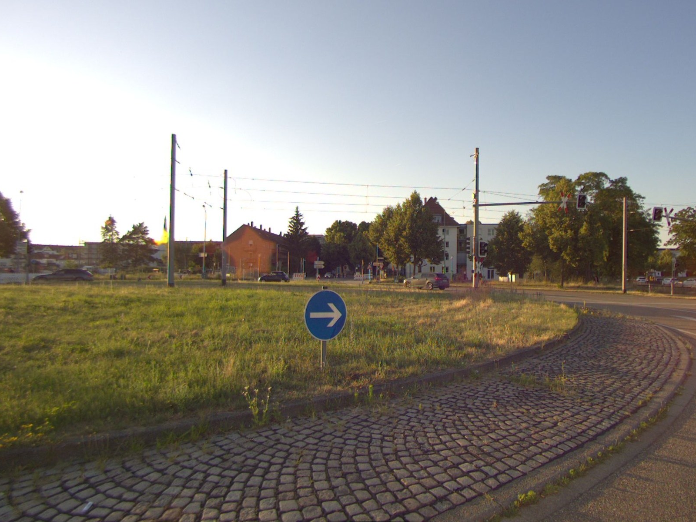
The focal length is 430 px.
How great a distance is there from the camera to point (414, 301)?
582 inches

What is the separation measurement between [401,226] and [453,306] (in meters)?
43.3

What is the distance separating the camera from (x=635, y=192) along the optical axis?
56.9m

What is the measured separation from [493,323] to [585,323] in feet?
11.3

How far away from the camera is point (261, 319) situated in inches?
341

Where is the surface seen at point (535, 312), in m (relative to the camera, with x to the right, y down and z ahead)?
(5.31, 1.40, 11.79)

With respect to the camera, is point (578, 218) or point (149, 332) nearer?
point (149, 332)

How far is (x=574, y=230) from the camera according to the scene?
1739 inches

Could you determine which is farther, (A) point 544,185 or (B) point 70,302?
(A) point 544,185

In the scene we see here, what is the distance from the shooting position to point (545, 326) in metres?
9.13

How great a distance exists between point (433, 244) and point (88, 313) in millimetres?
48789

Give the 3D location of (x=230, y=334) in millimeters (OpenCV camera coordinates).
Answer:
(-1887, 1143, 7052)

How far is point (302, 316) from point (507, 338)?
13.9ft

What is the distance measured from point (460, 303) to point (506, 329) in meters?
6.09

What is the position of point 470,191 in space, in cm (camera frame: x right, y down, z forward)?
(753, -410, 2597)

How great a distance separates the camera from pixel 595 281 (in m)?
49.5

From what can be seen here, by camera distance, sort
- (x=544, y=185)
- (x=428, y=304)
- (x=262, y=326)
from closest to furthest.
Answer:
1. (x=262, y=326)
2. (x=428, y=304)
3. (x=544, y=185)

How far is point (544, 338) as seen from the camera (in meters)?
7.68

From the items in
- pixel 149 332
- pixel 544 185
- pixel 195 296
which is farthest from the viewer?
pixel 544 185

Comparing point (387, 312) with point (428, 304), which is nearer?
point (387, 312)

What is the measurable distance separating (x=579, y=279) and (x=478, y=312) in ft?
154

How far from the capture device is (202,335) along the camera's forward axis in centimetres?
699

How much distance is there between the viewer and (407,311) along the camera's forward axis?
11393 mm
